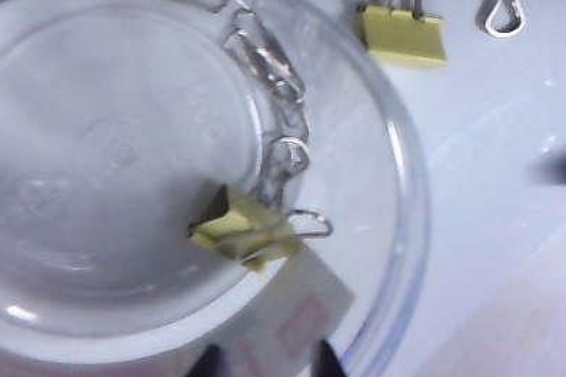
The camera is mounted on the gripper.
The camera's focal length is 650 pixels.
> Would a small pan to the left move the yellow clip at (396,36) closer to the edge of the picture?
yes
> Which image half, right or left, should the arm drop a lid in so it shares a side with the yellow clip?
right
